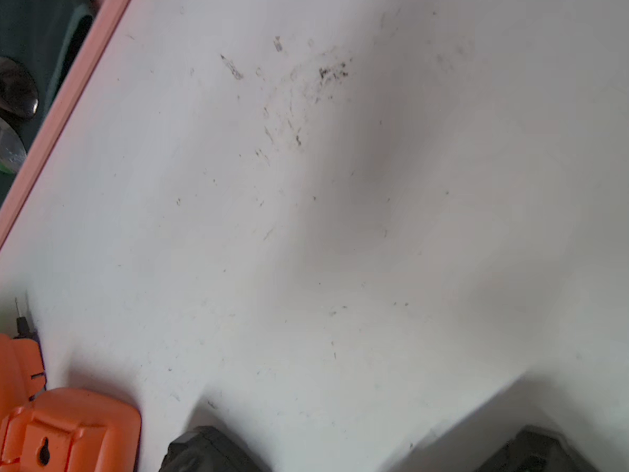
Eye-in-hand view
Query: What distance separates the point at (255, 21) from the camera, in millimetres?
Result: The point at (255, 21) sits about 216 millimetres away.
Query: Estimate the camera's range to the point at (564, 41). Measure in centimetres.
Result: Close to 13.4 centimetres.
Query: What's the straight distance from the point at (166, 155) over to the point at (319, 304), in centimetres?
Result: That's roughly 13.9 centimetres.
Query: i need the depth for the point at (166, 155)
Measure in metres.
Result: Depth: 0.253 metres.
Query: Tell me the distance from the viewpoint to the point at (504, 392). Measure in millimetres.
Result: Approximately 143 millimetres.
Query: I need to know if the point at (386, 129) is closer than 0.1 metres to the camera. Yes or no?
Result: no
